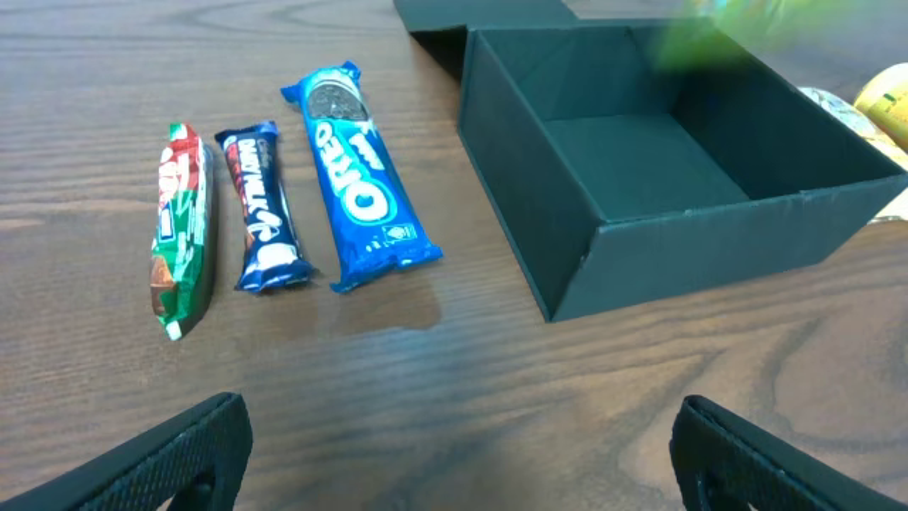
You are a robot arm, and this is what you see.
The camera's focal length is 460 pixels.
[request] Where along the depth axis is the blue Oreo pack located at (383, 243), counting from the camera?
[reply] That's 23.7cm.
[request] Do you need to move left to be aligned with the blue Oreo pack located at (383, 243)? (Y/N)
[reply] Y.
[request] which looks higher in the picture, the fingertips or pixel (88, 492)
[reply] In the picture, the fingertips appear higher than pixel (88, 492).
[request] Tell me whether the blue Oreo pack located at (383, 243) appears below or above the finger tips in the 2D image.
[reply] In the 2D image, the blue Oreo pack located at (383, 243) is above the finger tips.
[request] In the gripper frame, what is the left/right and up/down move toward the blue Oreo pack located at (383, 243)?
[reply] It's 3.7cm left and 2.6cm down in the gripper's frame.
